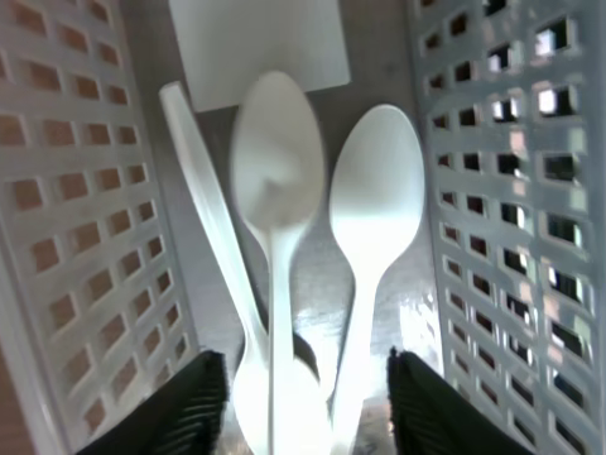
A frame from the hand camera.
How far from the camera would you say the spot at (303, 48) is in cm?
15 cm.

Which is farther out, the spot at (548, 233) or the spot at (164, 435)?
The spot at (548, 233).

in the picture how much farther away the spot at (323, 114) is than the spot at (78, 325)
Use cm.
6 cm.

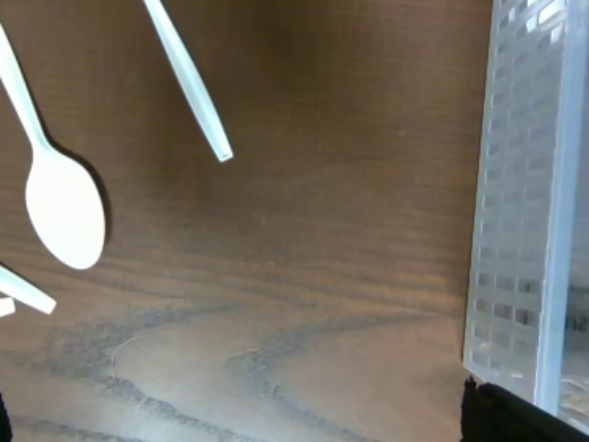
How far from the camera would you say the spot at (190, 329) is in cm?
27 cm.

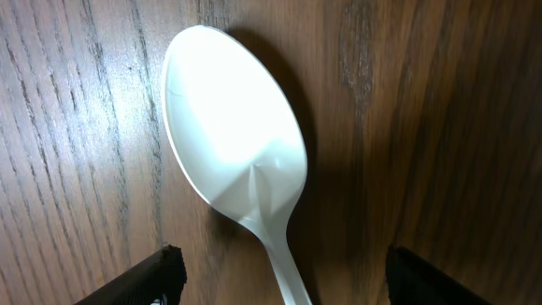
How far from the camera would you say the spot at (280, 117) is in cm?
9 cm.

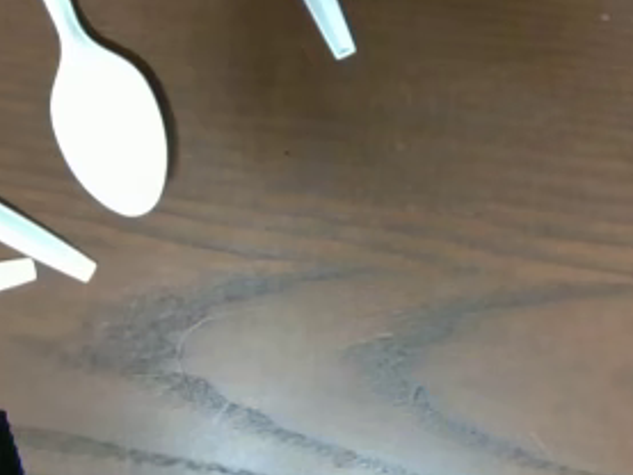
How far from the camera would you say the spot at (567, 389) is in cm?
28 cm.

